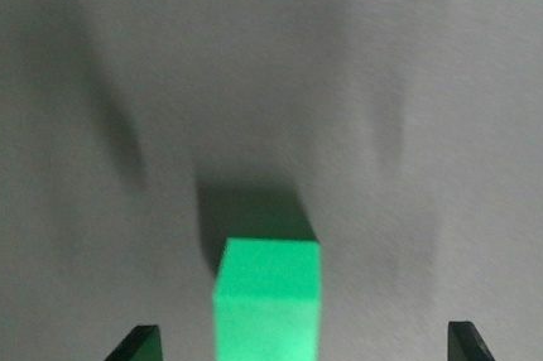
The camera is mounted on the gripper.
Is the green cube inside 0.4 in of the manipulator's finger tips?

no

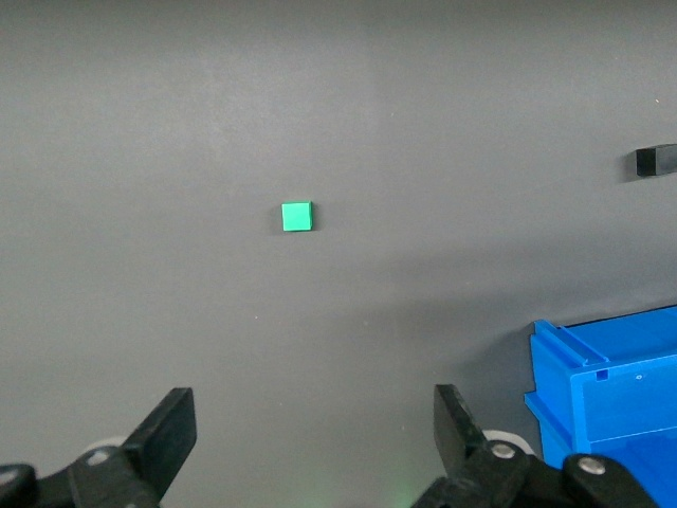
Is the green cube inside 20 in of the manipulator's finger tips?

yes

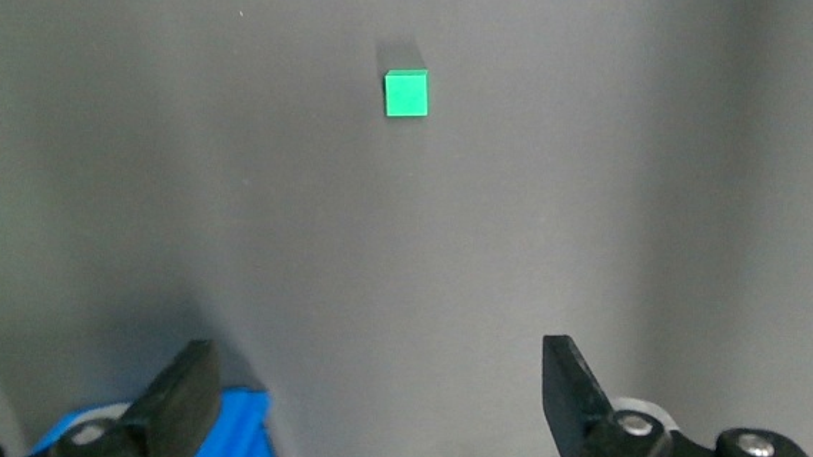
Is the green cube inside 20 in of the manipulator's finger tips?

yes

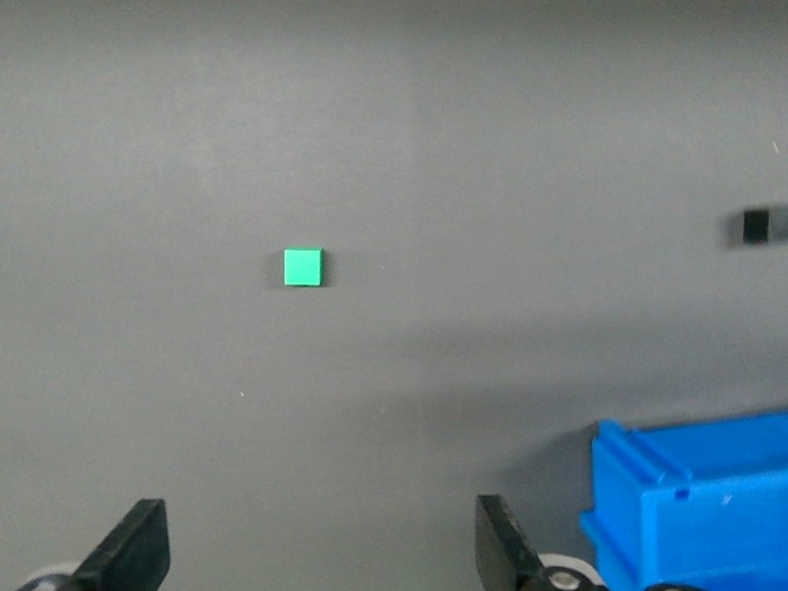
Is the green cube inside 8 in of the manipulator's finger tips?

no

